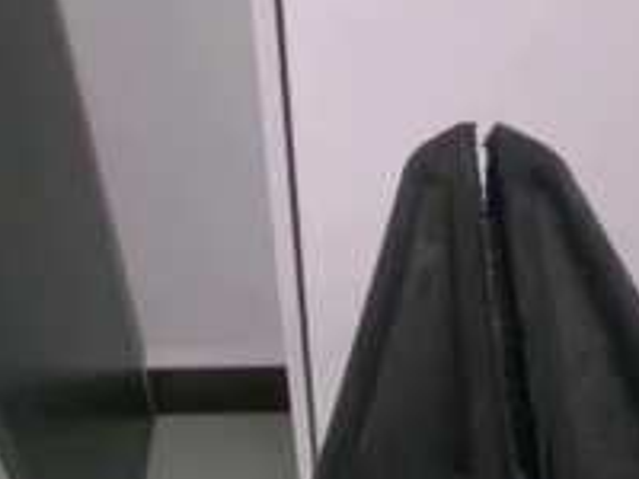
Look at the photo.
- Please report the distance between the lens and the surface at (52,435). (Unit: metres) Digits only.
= 0.671
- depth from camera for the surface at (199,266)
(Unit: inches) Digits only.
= 33.1
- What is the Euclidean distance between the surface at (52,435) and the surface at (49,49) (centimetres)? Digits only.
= 24.1
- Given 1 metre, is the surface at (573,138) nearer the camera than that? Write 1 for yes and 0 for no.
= 1
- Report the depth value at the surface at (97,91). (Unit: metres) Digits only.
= 0.726
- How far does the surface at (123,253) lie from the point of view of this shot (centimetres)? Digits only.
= 83.7
